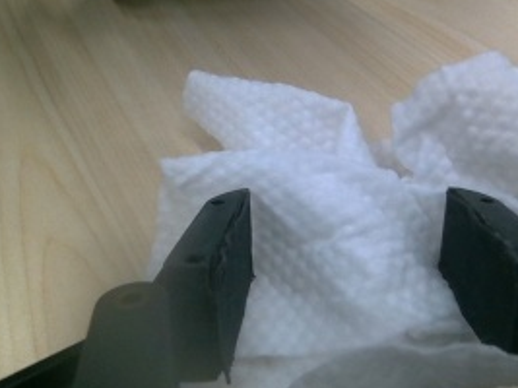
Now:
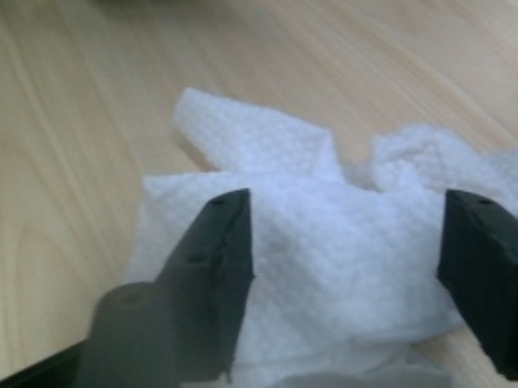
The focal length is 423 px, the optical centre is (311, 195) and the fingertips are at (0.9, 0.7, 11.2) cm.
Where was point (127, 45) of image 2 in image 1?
[137, 44]
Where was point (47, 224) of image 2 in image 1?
[70, 233]
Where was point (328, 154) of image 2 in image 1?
[352, 131]
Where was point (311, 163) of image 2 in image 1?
[334, 142]
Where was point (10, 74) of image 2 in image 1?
[26, 86]
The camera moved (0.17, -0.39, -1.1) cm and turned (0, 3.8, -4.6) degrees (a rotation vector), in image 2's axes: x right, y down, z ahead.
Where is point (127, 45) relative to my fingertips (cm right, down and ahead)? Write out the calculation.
Match in image 1: (137, 44)
Lens distortion: small
Without the rotation = (137, 44) rotated by (0, -3.8, 4.6) degrees = (117, 25)
Parallax in y = 25 - 45 = -20 px
Pixels from centre = 25 - 195 = -170 px
Depth = (focal length * move down - pixels from centre * move ahead) / parallax = (423 * (-0.39) - (-170) * (-1.1)) / (-20) = (-164.97 - 187) / (-20) = -351.97 / (-20) = 17.6 cm
Right of the camera = (x - centre x) * depth / focal length = (127 - 311) * 17.6 / 423 = -7.7 cm
Down from the camera = (y - centre y) * depth / focal length = (45 - 195) * 17.6 / 423 = -6.2 cm
Offset = (right, down, depth) - fingertips = (-7.7, -6.2, 17.6) - (0.9, 0.7, 11.2) = (-8.6, -6.9, 6.4) cm
Would the fingertips close on that exact spot? no
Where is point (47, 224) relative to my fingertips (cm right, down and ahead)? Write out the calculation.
Match in image 1: (70, 233)
Lens distortion: small
Without the rotation = (70, 233) rotated by (0, -3.8, 4.6) degrees = (29, 213)
Parallax in x = 29 - 47 = -18 px
Pixels from centre = 29 - 311 = -282 px
Depth = (focal length * move right - pixels from centre * move ahead) / parallax = (423 * 0.17 - (-282) * (-1.1)) / (-18) = (71.91 - 310.2) / (-18) = -238.29 / (-18) = 13.2 cm
Right of the camera = (x - centre x) * depth / focal length = (47 - 311) * 13.2 / 423 = -8.2 cm
Down from the camera = (y - centre y) * depth / focal length = (224 - 195) * 13.2 / 423 = 0.9 cm
Offset = (right, down, depth) - fingertips = (-8.2, 0.9, 13.2) - (0.9, 0.7, 11.2) = (-9.1, 0.2, 2.0) cm
Would the fingertips close on that exact spot? no
